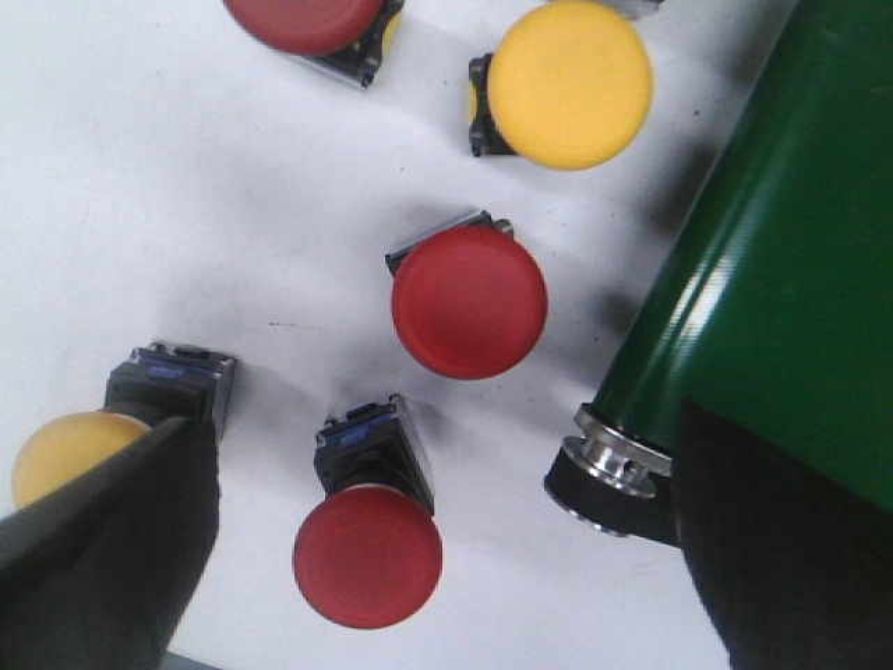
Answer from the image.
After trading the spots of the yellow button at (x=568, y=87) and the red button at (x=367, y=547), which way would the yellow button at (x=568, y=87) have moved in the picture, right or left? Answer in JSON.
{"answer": "left"}
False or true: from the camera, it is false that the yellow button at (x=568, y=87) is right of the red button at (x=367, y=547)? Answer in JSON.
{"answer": "false"}
